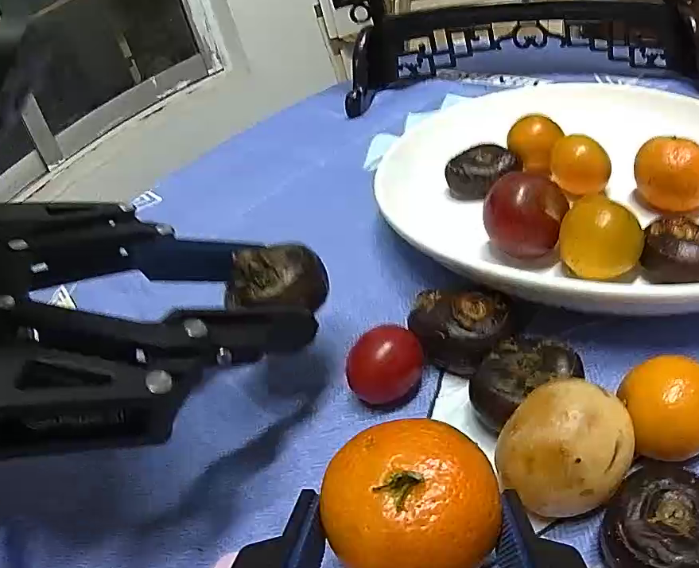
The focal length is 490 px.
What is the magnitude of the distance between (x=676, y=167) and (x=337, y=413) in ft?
0.663

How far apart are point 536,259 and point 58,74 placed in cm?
136.1

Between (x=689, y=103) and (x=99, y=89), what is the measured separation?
4.465 ft

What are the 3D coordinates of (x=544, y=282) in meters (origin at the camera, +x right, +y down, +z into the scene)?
(0.068, -0.002, 0.164)

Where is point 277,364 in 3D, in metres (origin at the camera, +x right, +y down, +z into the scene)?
(-0.033, 0.036, 0.222)

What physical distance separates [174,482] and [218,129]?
1.311m

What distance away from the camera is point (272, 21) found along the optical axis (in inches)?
51.34

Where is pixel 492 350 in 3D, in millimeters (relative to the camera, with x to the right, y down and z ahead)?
(52, 23, 171)

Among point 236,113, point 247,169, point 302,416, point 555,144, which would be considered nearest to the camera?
point 302,416

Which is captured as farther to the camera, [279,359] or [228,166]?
[228,166]

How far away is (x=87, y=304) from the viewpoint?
1.119ft

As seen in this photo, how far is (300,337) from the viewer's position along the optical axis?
0.560ft

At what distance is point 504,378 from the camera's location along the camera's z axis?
0.507ft

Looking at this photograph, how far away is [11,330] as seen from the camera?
115mm

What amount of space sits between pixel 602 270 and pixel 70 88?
138.6 centimetres

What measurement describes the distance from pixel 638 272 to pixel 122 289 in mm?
330

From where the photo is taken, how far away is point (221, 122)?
1.340m

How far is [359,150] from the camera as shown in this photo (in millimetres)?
407

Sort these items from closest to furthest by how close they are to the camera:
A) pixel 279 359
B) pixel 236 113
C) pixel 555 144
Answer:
pixel 279 359 < pixel 555 144 < pixel 236 113

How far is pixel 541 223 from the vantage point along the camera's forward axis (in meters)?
0.199

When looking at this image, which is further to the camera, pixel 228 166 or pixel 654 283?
pixel 228 166

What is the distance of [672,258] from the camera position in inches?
6.71

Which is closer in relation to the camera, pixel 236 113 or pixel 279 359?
pixel 279 359
